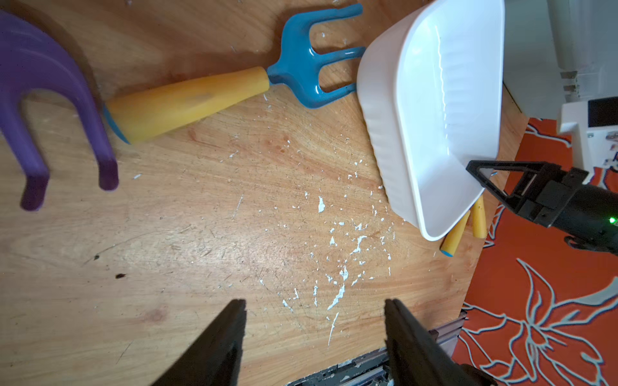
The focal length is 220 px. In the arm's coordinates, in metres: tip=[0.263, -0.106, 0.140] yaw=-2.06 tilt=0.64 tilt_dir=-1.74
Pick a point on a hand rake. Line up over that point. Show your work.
Hand rake: pixel (200, 100)
Spot straight below the gripper: (232, 214)
Error right in the picture ≈ -0.017 m
Error up in the picture ≈ 0.087 m
Picture right, in the arm's axes = (cos(yaw), sin(yaw)) = (cos(-2.06), sin(-2.06)) = (-0.470, -0.883)
Picture up, in the arm's axes = (-sin(yaw), cos(yaw)) = (0.883, -0.470)
Move = error right × picture right + error up × picture up = -0.017 × (-0.470, -0.883) + 0.087 × (0.883, -0.470) = (0.085, -0.026) m
Goal = tip + move = (0.263, -0.106) + (0.085, -0.026) = (0.348, -0.132) m
Length of the move = √(0.085² + (-0.026)²) = 0.089 m
Lined up before the move (within 0.02 m)? 0.089 ≥ 0.02, so no
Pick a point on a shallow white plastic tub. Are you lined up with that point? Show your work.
Shallow white plastic tub: pixel (435, 116)
Spot straight below the gripper: (232, 214)
Error right in the picture ≈ 0.305 m
Error up in the picture ≈ 0.078 m
Picture right, in the arm's axes = (cos(yaw), sin(yaw)) = (cos(-2.06), sin(-2.06)) = (-0.470, -0.883)
Picture up, in the arm's axes = (-sin(yaw), cos(yaw)) = (0.883, -0.470)
Move = error right × picture right + error up × picture up = 0.305 × (-0.470, -0.883) + 0.078 × (0.883, -0.470) = (-0.074, -0.306) m
Goal = tip + move = (0.263, -0.106) + (-0.074, -0.306) = (0.189, -0.412) m
Length of the move = √((-0.074)² + (-0.306)²) = 0.315 m
Lined up (within 0.02 m)? 0.315 ≥ 0.02, so no
